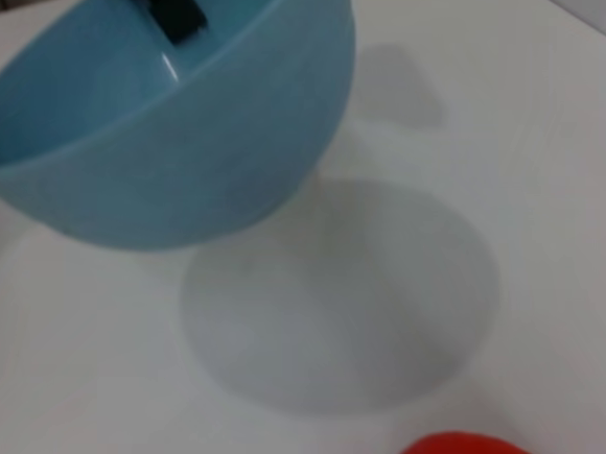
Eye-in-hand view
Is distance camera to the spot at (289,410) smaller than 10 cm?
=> No
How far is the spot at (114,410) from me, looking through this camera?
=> Approx. 27.9 cm
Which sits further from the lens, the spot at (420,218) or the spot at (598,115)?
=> The spot at (598,115)
